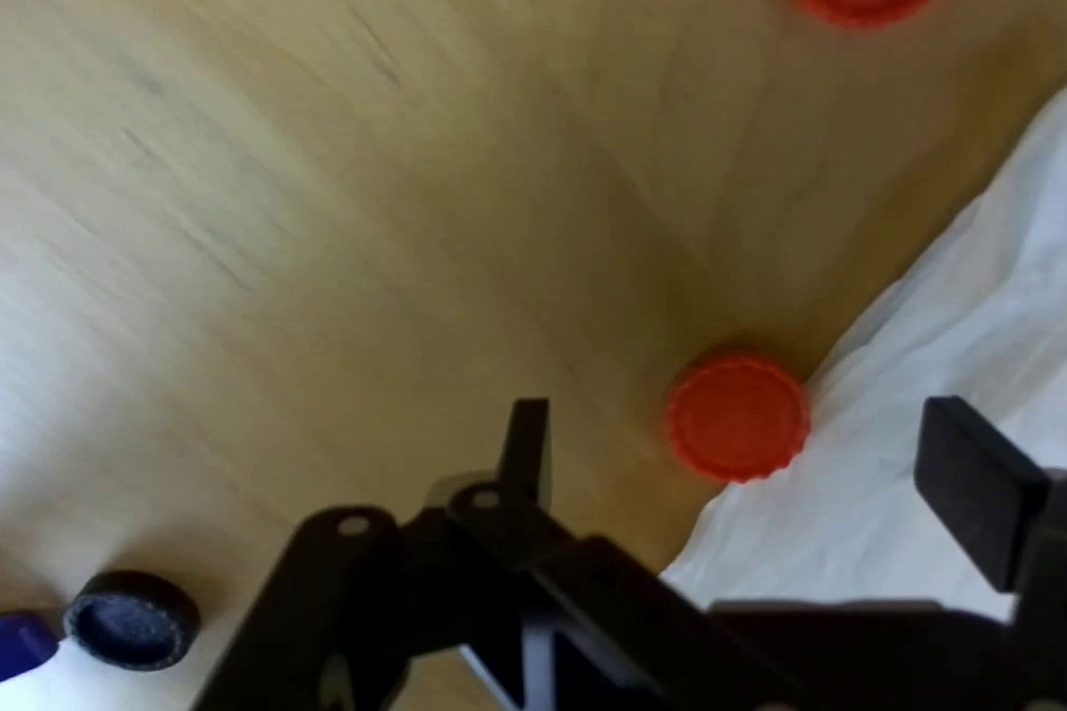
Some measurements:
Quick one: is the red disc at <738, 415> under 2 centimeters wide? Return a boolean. False
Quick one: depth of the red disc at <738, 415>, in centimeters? It's 17.4 centimeters away.
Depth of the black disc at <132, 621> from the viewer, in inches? Its depth is about 8.1 inches.
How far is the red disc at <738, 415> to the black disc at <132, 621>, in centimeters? roughly 16.8 centimeters
